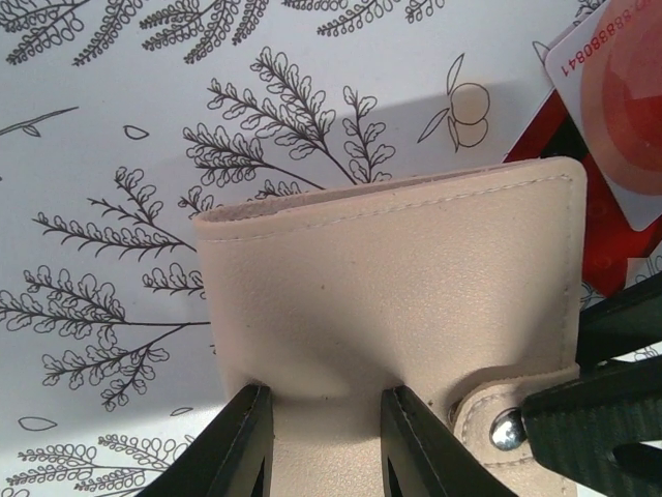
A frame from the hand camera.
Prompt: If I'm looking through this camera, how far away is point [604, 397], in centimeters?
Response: 8.1 centimeters

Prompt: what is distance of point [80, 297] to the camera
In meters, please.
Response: 0.087 meters

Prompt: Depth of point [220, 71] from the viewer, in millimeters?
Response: 82 millimeters

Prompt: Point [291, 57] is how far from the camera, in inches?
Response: 3.3 inches

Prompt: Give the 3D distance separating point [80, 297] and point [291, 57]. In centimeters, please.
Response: 6.2 centimeters

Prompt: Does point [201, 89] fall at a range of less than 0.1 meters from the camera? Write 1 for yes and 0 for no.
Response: 1

